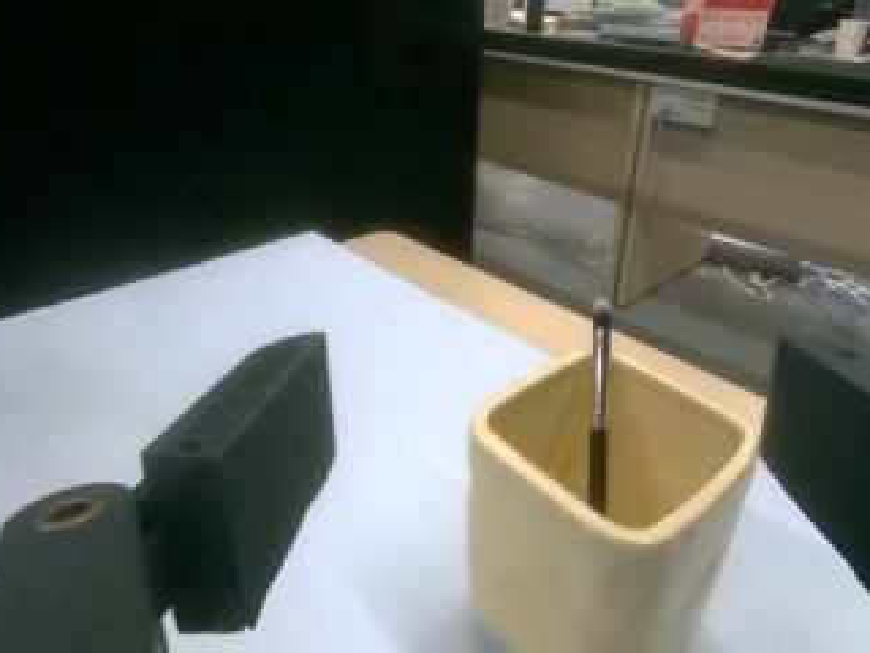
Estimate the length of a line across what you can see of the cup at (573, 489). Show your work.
Real span ≈ 9.4 cm
Edge pixels: (468, 489), (746, 489)
Apparent span = 746 - 468 = 278 px
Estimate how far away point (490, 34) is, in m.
1.291
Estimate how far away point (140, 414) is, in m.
0.369
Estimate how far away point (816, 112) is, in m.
1.330
